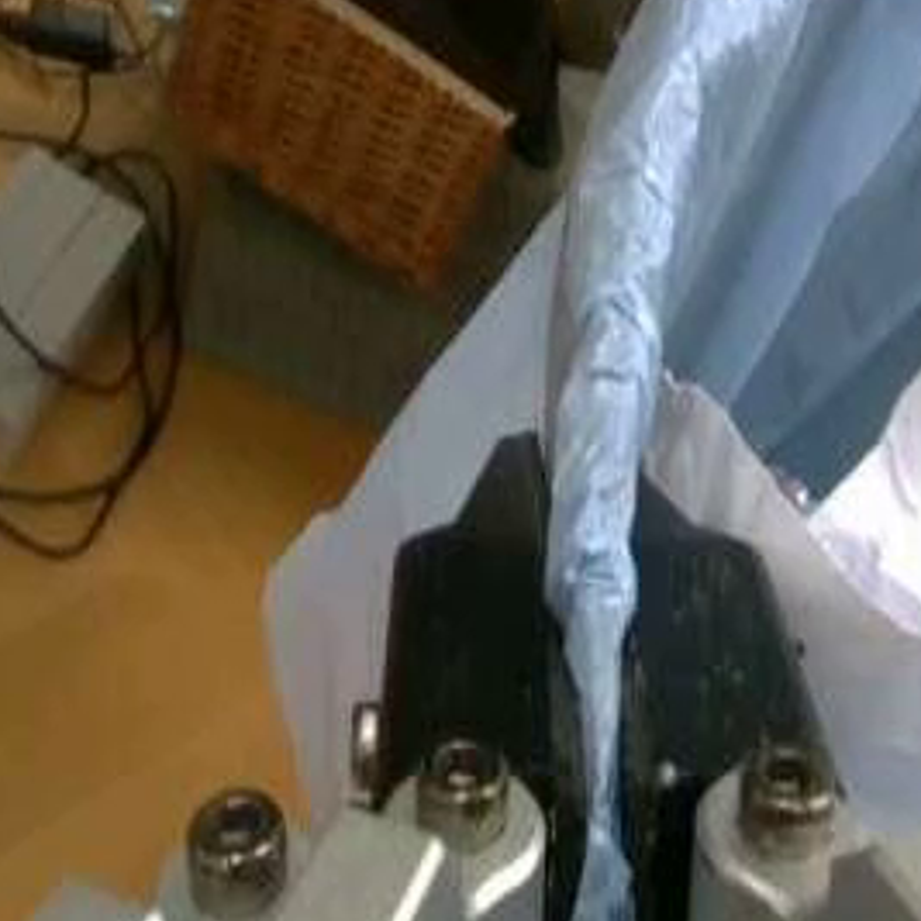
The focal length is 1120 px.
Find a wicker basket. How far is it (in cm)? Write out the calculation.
Position in the image: (294, 87)
Opposite edges: (260, 185), (374, 20)
Size in the image = √((374 − 260)² + (185 − 20)²) = 201 px
Actual size ≈ 17.1 cm
Distance = focal length × actual size ÷ size in the image = 1120 × 17.1 ÷ 201 = 95.3 cm
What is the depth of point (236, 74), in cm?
98.9
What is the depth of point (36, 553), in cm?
92.4
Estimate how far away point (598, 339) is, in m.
0.10
